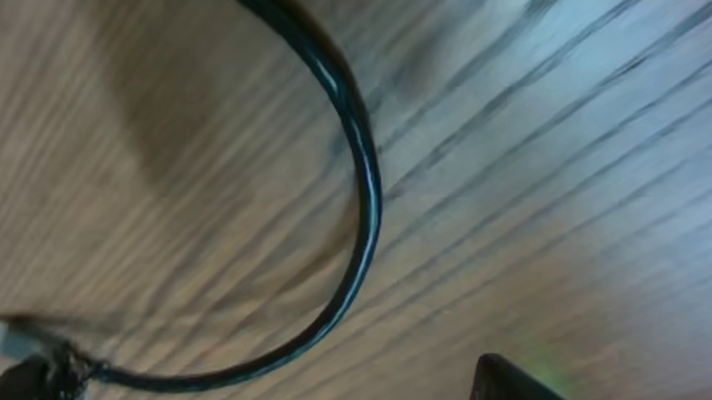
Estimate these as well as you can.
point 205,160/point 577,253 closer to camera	Point 205,160.
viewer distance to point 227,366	188 mm.
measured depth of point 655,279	159 mm.
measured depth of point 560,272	156 mm.
